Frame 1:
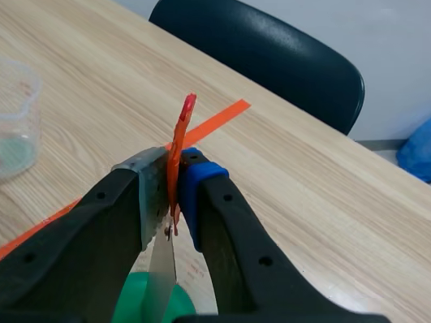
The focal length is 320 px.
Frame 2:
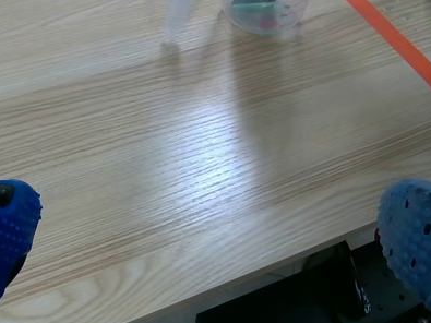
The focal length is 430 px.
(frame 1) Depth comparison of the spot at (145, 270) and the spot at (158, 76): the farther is the spot at (158, 76).
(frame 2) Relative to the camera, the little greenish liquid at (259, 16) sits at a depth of 37.7 cm.
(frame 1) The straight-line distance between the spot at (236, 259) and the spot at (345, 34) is 123.3 cm.
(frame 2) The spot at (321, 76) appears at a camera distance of 37.5 cm.
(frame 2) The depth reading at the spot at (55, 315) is 24.2 cm.
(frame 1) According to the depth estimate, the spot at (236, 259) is 6.8 cm from the camera.
